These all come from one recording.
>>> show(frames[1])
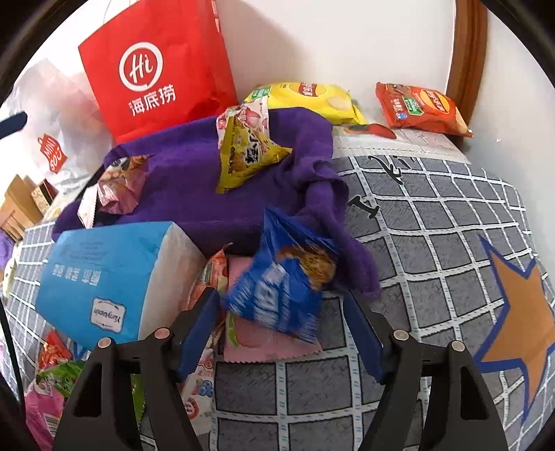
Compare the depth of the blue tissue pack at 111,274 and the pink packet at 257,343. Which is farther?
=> The pink packet is the farther one.
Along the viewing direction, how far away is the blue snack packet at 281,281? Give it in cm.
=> I'd estimate 10.5 centimeters.
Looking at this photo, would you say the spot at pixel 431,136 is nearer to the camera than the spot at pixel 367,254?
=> no
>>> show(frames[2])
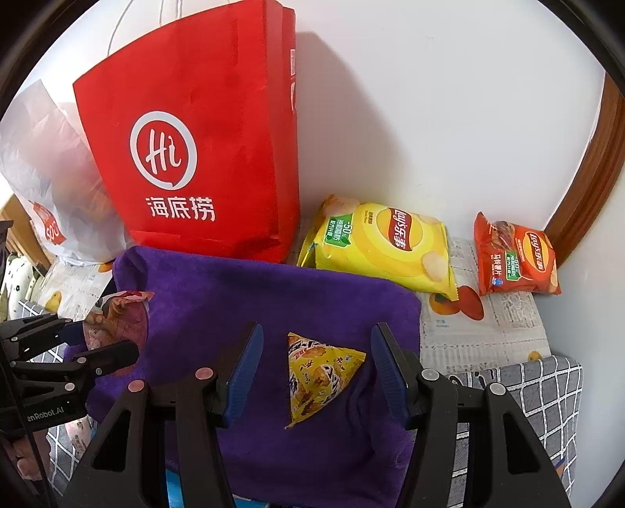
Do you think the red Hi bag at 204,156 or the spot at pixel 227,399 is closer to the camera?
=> The spot at pixel 227,399, it seems.
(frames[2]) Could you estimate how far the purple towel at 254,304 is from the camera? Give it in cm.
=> About 24.1 centimeters from the camera.
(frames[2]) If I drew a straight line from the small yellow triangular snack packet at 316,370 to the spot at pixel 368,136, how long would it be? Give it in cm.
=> About 25.1 centimeters apart.
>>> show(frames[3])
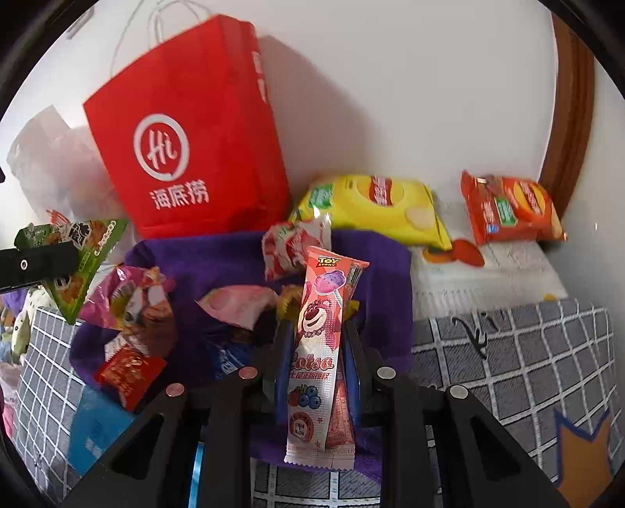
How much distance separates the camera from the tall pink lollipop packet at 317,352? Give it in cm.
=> I'd estimate 9.9 centimeters.
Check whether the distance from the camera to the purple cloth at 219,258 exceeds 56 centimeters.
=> no
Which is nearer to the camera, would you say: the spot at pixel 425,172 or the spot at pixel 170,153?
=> Closer: the spot at pixel 170,153
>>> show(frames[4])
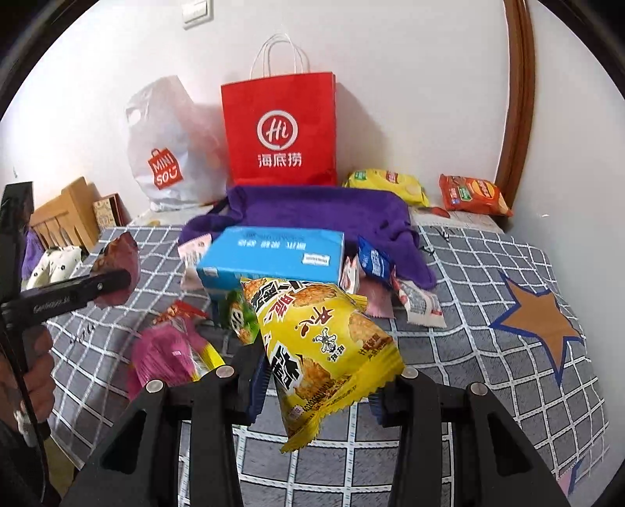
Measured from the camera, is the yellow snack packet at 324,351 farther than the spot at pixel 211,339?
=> no
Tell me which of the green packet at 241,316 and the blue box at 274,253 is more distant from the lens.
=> The blue box is the farther one.
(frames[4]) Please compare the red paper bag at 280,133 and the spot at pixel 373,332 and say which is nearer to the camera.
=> The spot at pixel 373,332 sits closer.
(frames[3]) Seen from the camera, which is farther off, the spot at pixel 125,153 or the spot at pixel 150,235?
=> Farther: the spot at pixel 150,235
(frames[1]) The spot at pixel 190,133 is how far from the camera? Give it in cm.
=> Estimated at 26.7 centimeters.
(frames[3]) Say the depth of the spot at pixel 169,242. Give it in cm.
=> It's about 27.6 centimeters away.
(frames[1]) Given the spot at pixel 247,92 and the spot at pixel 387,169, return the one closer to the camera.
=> The spot at pixel 387,169, I think.
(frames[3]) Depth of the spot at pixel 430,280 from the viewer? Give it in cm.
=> Estimated at 22.8 centimeters.
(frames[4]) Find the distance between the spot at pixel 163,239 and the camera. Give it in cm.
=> Looks like 38.5 centimeters.
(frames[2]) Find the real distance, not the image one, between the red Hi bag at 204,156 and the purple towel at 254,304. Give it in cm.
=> Looks like 15.3 centimeters.
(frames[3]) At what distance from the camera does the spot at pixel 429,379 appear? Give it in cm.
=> Looks like 15.4 centimeters.
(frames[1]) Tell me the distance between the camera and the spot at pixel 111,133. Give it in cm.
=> Looks like 28.3 centimeters.
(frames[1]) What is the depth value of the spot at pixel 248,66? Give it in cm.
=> I'd say 29.2 centimeters.
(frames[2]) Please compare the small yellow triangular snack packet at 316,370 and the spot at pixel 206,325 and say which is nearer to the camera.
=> The small yellow triangular snack packet at 316,370 is nearer.
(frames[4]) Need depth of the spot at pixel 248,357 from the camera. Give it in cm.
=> 8.6 centimeters.
